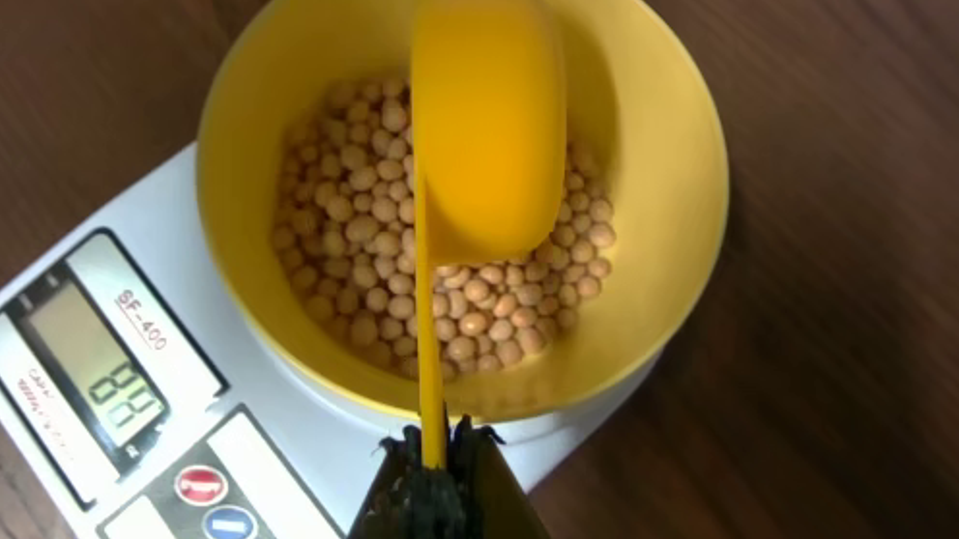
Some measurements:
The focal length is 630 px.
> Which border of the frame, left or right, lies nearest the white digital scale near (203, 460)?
left
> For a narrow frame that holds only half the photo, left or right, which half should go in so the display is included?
left
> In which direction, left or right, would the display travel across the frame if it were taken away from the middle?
left
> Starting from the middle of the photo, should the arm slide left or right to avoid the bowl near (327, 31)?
right
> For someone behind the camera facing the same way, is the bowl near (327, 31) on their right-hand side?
no
